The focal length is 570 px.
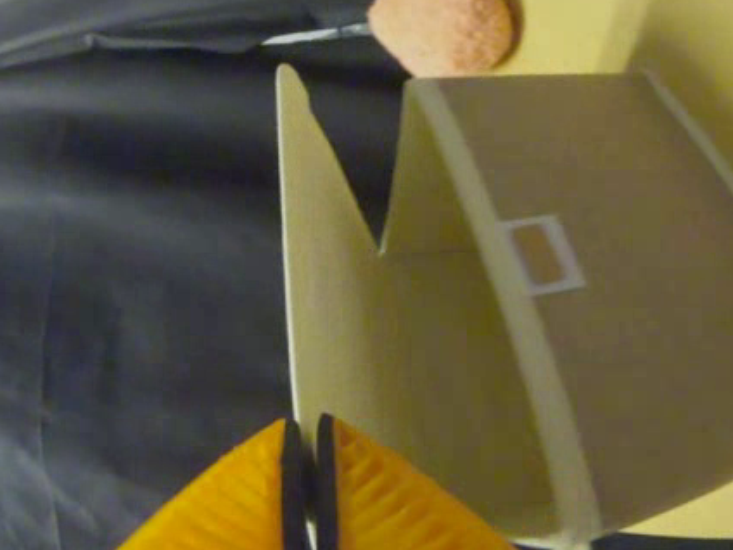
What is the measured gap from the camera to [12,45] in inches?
33.26

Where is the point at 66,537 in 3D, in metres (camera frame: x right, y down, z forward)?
(-0.383, 0.421, 0.609)

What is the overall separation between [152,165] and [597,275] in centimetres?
78.4

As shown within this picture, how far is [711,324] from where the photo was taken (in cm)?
21.0

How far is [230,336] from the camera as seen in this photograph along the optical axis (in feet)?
2.456

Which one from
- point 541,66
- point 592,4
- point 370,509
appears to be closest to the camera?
point 370,509

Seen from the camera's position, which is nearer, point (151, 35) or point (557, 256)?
point (557, 256)

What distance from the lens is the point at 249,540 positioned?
94mm

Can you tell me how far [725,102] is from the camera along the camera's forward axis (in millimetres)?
272

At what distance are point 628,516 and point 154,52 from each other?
3.389 ft

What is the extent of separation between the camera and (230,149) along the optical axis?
0.867m

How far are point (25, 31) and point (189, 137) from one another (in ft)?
1.395

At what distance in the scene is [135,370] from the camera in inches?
28.25

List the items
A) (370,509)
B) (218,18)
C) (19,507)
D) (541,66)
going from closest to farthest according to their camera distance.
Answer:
(370,509) → (541,66) → (19,507) → (218,18)

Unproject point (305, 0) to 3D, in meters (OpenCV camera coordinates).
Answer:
(-0.099, -0.536, 0.862)

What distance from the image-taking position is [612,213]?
24.0 cm

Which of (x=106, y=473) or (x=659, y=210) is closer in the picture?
(x=659, y=210)

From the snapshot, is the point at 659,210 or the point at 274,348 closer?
the point at 659,210

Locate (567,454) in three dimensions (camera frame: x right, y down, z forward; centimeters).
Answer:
(6.9, 7.2, 17.9)

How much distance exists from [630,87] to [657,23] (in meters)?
0.068

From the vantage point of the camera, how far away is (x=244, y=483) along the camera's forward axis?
0.116 metres

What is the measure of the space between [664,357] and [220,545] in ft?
0.592

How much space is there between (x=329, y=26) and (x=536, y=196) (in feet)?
2.761
